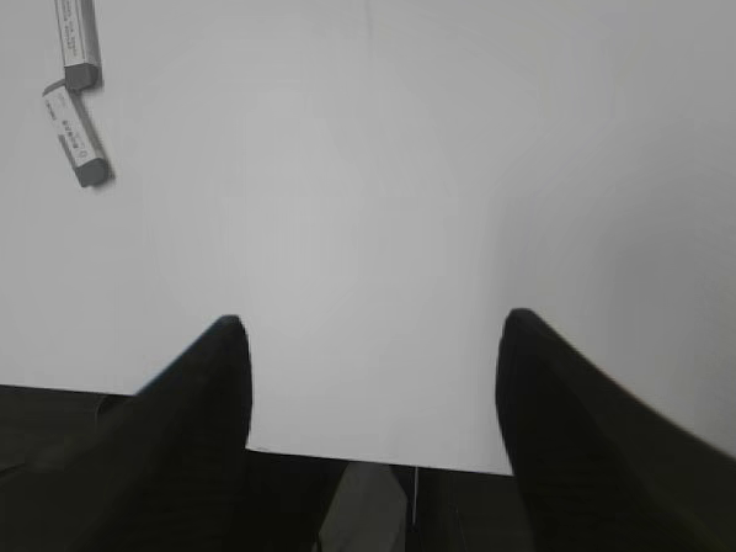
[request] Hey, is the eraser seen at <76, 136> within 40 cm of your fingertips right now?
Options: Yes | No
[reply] Yes
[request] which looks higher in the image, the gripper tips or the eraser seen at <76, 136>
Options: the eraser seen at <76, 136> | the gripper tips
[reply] the eraser seen at <76, 136>
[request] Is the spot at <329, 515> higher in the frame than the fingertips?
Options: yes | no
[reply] no
